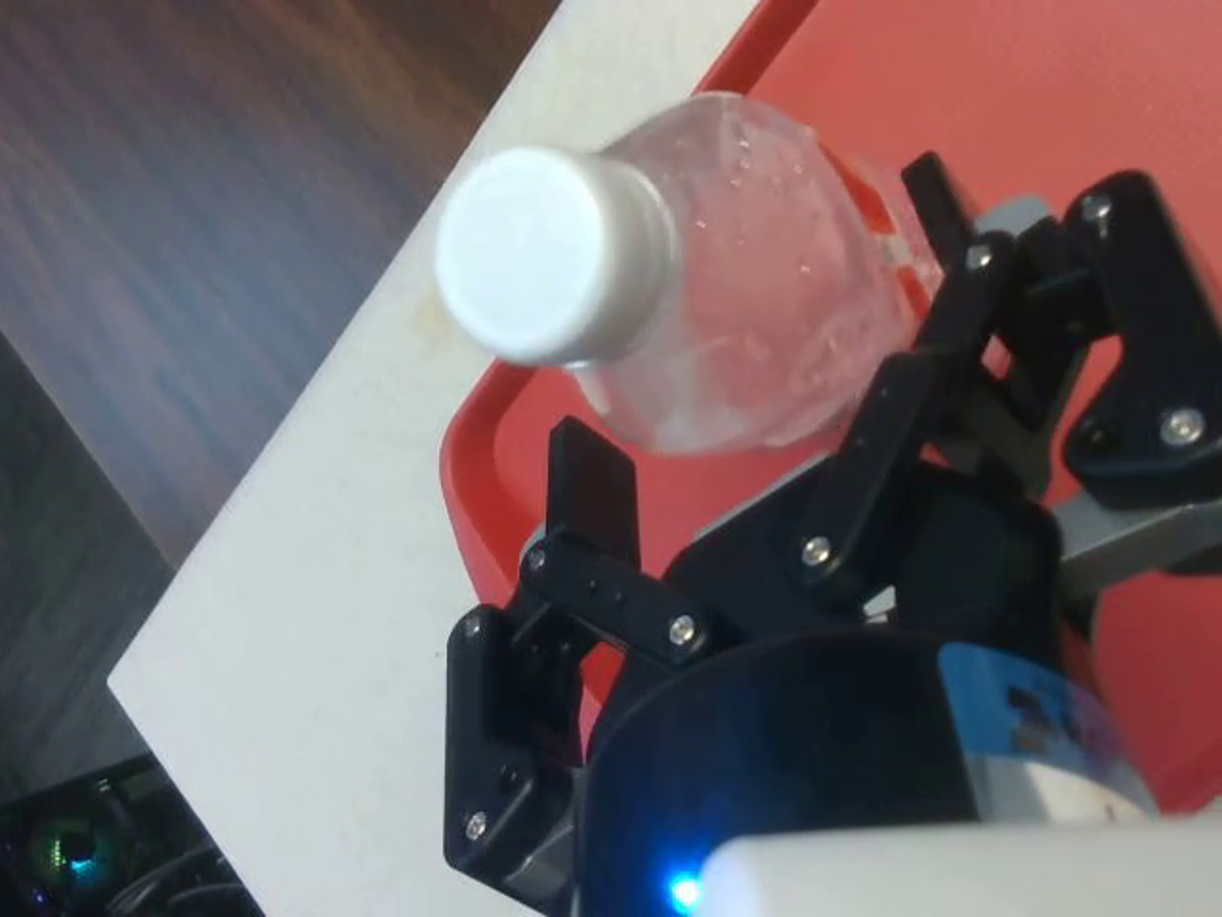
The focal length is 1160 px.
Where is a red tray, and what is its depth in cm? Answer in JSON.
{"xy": [1037, 96], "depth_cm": 34.7}
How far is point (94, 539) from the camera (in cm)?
179.2
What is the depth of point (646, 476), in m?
0.419
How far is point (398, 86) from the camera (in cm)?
48.4
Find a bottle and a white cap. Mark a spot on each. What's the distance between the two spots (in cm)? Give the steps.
Bottle: at (722, 285), depth ~ 19.0 cm
White cap: at (558, 249), depth ~ 16.5 cm
Gap across the image ~ 2.6 cm
Depth gap = 19.0 - 16.5 = 2.5 cm
Total distance = sqrt(gap across the image**2 + depth gap**2) = sqrt(2.6**2 + 2.5**2) = 3.6 cm
